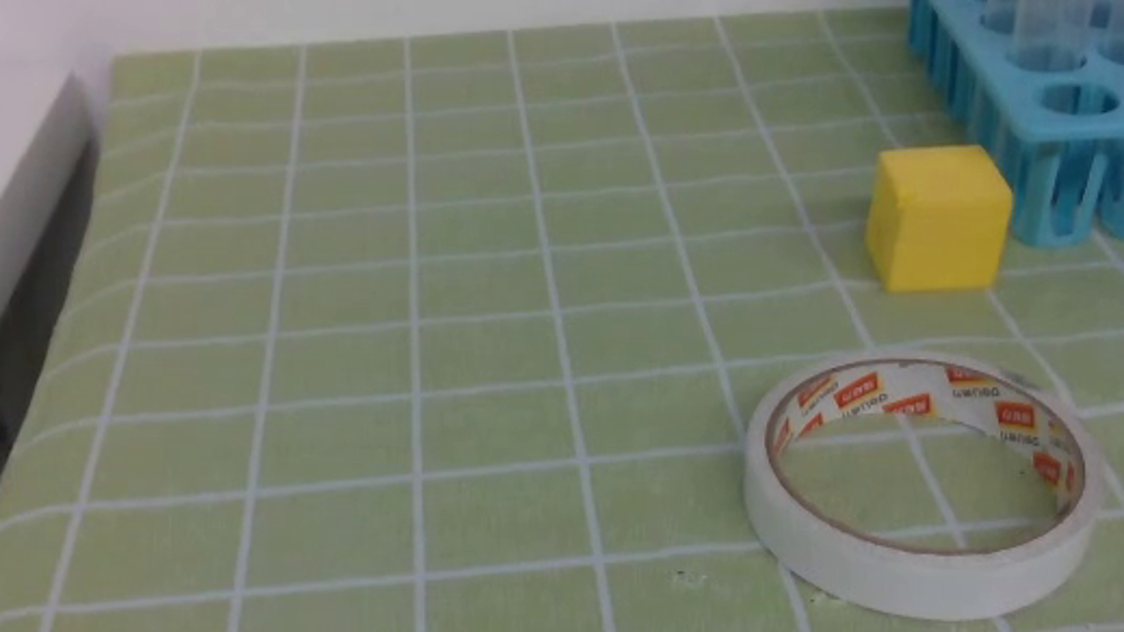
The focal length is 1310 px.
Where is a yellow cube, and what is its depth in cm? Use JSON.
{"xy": [940, 206], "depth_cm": 44.4}
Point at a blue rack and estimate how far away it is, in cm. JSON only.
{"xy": [1109, 141], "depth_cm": 45.7}
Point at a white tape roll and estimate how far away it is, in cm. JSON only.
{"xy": [878, 574], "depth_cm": 34.1}
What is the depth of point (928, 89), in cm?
59.2
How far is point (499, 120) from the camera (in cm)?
59.1
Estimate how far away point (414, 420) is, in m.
0.421
